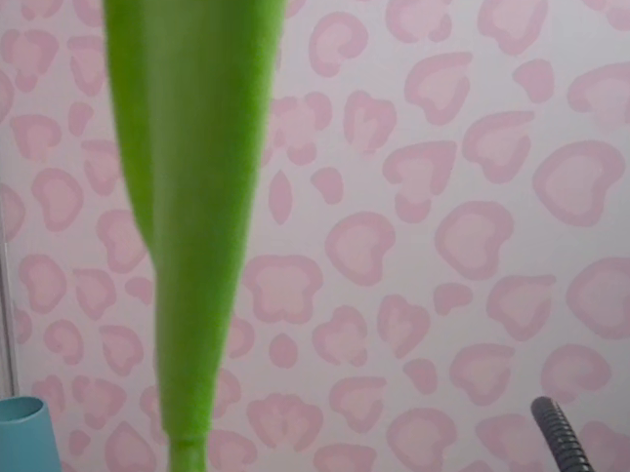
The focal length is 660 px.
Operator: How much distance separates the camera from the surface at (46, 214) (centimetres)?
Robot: About 77.4 centimetres
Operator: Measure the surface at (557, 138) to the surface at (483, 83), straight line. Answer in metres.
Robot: About 0.081 metres
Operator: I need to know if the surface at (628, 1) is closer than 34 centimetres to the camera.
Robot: No
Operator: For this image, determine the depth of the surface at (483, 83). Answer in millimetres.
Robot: About 673 millimetres
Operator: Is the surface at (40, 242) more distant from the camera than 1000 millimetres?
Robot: No
